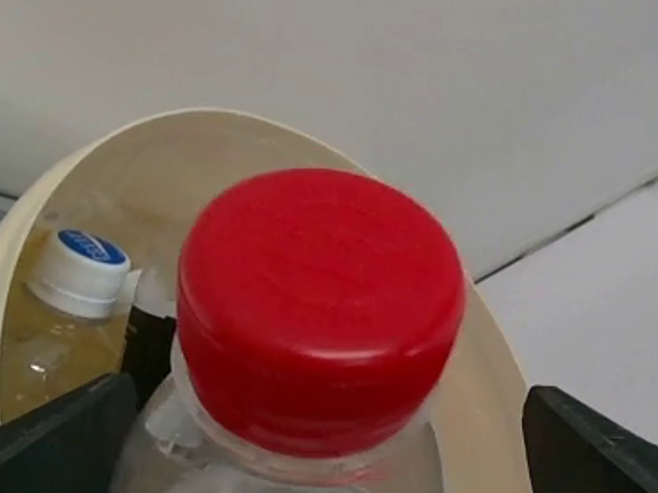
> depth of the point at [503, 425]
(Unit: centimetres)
30.9
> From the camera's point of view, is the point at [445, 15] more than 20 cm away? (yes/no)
yes
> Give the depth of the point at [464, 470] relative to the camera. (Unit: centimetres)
30.9
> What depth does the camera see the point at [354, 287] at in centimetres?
9.4
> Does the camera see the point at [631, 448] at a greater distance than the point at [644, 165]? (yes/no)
no
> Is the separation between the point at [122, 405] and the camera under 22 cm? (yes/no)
yes
